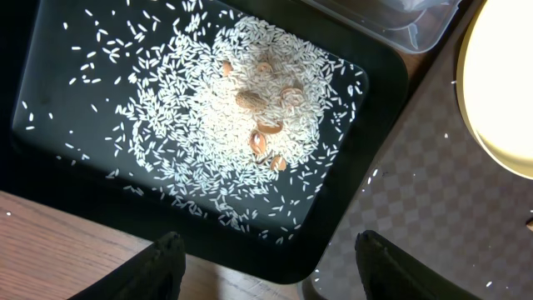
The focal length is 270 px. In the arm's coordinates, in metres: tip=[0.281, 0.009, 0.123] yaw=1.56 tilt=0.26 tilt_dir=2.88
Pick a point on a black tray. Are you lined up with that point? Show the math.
Black tray: pixel (50, 142)
Where the gripper would land: (257, 160)
Error right in the picture ≈ -0.163 m
Error up in the picture ≈ 0.014 m
Picture right, in the arm's axes = (cos(yaw), sin(yaw)) = (cos(1.56), sin(1.56)) = (0.011, 1.000)
Picture up, in the arm's axes = (-sin(yaw), cos(yaw)) = (-1.000, 0.011)
Move = error right · picture right + error up · picture up = -0.163 · (0.011, 1.000) + 0.014 · (-1.000, 0.011) = (-0.016, -0.163) m
New position = tip + move = (0.281, 0.009) + (-0.016, -0.163) = (0.265, -0.154) m
Length of the move = √((-0.016)² + (-0.163)²) = 0.164 m
Lined up (within 0.02 m)? 0.164 ≥ 0.02, so no
